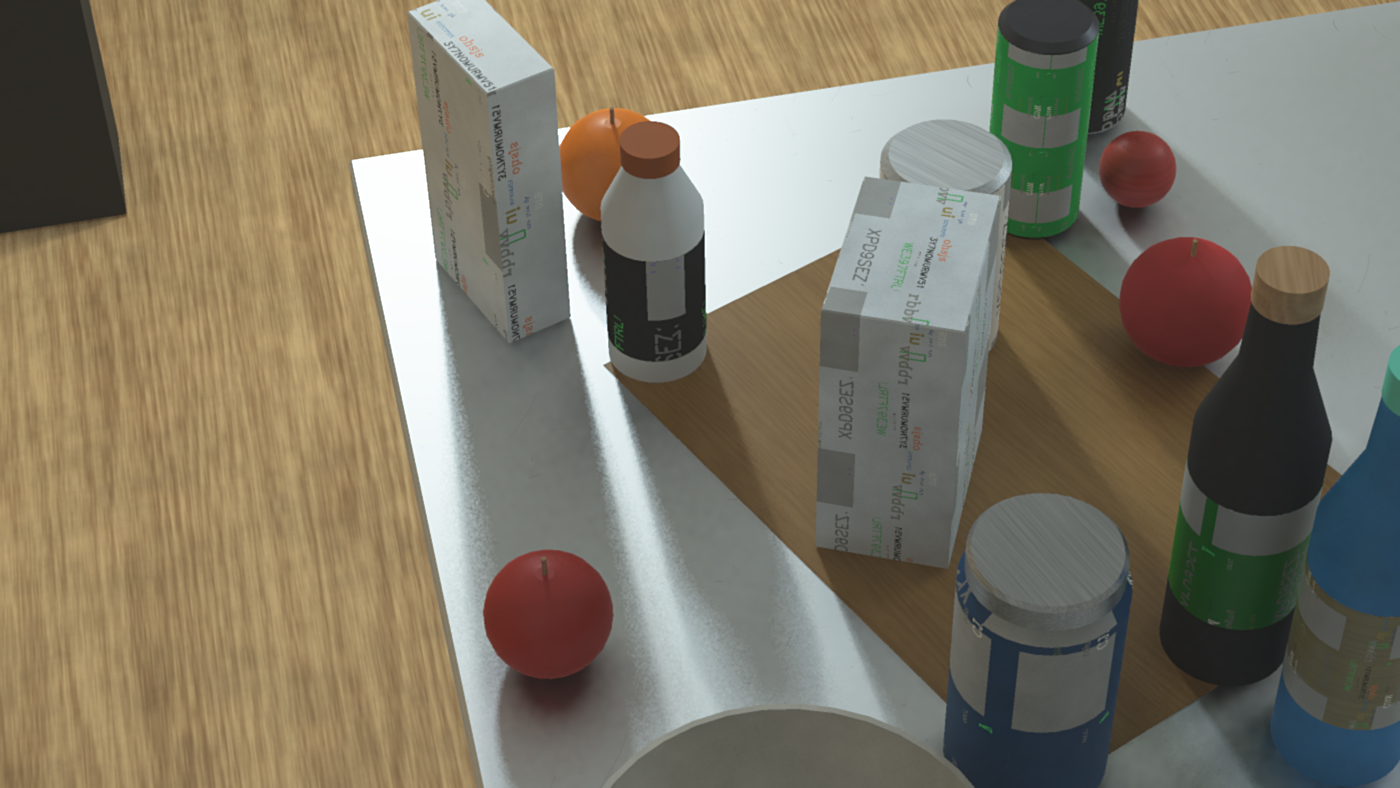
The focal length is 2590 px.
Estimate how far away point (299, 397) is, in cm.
247.2
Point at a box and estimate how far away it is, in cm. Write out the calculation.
Pixel: (904, 370)
Edges: (885, 557), (917, 184)
Size in pixels = sqrt((917 - 885)**2 + (557 - 184)**2) = 374 px
Actual size ~ 18.3 cm
Distance = focal length * actual size / size in pixels = 2590 * 18.3 / 374 = 126.7 cm
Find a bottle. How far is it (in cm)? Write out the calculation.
Pixel: (654, 259)
Edges: (603, 253), (704, 249)
Size in pixels = sqrt((704 - 603)**2 + (253 - 249)**2) = 101 px
Actual size ~ 5.1 cm
Distance = focal length * actual size / size in pixels = 2590 * 5.1 / 101 = 130.8 cm
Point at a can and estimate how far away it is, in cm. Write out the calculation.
Pixel: (1044, 109)
Edges: (991, 115), (1088, 122)
Size in pixels = sqrt((1088 - 991)**2 + (122 - 115)**2) = 97 px
Actual size ~ 5.2 cm
Distance = focal length * actual size / size in pixels = 2590 * 5.2 / 97 = 138.8 cm
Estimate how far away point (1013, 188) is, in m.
1.413
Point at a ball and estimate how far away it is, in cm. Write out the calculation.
Pixel: (1137, 169)
Edges: (1099, 169), (1176, 169)
Size in pixels = 1176 - 1099 = 77 px
Actual size ~ 4.2 cm
Distance = focal length * actual size / size in pixels = 2590 * 4.2 / 77 = 141.3 cm
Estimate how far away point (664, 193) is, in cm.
128.6
